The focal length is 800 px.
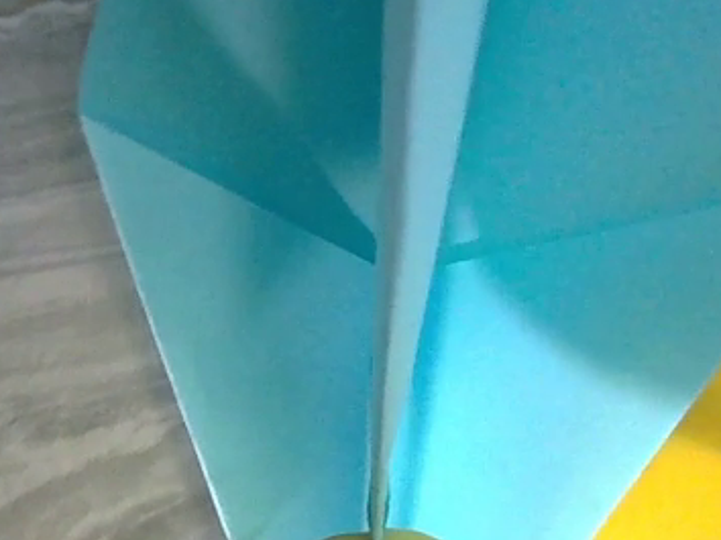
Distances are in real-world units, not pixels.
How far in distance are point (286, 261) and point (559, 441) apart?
0.038m

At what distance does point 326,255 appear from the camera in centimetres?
8.1

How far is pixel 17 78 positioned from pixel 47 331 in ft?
0.080

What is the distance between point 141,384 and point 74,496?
14 mm

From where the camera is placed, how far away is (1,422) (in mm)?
77

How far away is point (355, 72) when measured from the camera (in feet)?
0.247

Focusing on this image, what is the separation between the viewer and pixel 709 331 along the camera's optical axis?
8.4 centimetres

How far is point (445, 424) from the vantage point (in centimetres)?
9.2

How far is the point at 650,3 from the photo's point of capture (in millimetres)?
72

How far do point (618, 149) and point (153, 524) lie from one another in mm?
67

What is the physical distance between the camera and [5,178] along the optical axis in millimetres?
72

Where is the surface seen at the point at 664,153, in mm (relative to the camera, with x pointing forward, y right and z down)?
(75, 29, -11)

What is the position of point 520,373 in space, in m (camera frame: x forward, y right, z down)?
(0.088, 0.017, 0.011)

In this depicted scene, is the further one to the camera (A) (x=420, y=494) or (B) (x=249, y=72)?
(A) (x=420, y=494)

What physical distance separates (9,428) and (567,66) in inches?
2.52

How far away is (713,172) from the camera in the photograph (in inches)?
2.98

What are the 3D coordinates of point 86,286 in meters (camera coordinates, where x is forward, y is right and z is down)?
(0.080, -0.028, 0.002)

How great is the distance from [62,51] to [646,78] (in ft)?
0.176

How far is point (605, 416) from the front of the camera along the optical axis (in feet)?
0.297

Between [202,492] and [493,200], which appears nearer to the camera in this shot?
[493,200]
